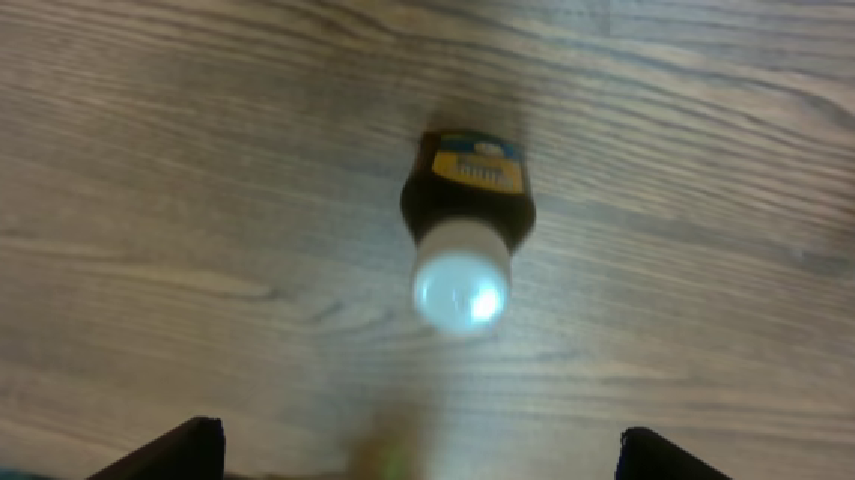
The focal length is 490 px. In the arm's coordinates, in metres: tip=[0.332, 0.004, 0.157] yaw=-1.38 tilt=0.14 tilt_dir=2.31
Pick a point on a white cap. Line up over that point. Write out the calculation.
White cap: at (462, 268)
Where the gripper would land: (438, 293)
Error right in the picture ~ 0.007 m
Error up in the picture ~ 0.009 m
Picture right, in the arm's axes = (cos(yaw), sin(yaw)) = (cos(-1.38), sin(-1.38)) = (0.190, -0.982)
Picture up, in the arm's axes = (-sin(yaw), cos(yaw)) = (0.982, 0.190)
Move = error right * picture right + error up * picture up = 0.007 * (0.190, -0.982) + 0.009 * (0.982, 0.190) = (0.010, -0.005) m
Target = tip + move = (0.332, 0.004) + (0.010, -0.005) = (0.342, -0.001) m
Length of the move = sqrt(0.010**2 + (-0.005)**2) = 0.011 m
Lined up already (within 0.02 m)? 0.011 < 0.02, so yes
